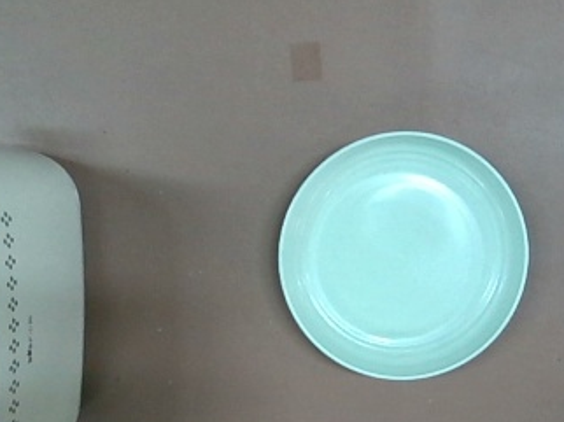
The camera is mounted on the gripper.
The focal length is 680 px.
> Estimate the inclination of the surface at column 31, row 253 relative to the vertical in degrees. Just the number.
1
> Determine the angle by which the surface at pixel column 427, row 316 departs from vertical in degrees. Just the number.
88
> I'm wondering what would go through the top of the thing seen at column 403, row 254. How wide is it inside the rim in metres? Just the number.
0.184
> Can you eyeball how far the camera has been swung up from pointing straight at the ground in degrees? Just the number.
3
